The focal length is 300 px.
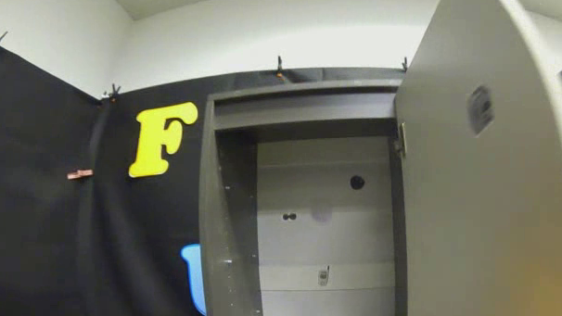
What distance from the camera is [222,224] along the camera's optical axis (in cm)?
55.4

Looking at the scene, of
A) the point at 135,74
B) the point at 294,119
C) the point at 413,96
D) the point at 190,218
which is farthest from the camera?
the point at 135,74

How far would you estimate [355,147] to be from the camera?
0.776m

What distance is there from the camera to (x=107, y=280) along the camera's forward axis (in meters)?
0.907

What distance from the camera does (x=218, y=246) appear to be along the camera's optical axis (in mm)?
520

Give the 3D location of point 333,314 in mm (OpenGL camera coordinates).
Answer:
(119, -445, -654)

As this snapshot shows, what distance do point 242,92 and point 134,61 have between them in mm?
1126

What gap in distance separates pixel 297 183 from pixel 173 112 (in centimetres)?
62.8

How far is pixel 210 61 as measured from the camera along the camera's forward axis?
1244 mm

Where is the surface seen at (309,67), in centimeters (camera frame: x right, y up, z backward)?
(9.6, 41.7, -115.9)

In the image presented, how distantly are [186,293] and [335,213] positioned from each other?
0.567 m

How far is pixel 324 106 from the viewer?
54.5 cm

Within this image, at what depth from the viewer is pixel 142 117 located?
3.698 ft

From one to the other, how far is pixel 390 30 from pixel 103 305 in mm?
1718

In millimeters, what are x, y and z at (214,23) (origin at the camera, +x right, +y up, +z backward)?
(-354, 776, -1354)

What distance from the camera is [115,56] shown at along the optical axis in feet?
4.633

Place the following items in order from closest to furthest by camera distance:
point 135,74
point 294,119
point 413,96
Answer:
point 413,96
point 294,119
point 135,74

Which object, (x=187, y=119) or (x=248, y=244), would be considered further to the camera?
(x=187, y=119)

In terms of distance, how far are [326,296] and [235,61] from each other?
1.065 m

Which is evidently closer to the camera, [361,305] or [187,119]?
[361,305]

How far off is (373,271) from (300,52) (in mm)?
990

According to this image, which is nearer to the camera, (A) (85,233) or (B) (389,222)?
(B) (389,222)

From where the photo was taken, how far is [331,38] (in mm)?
1203
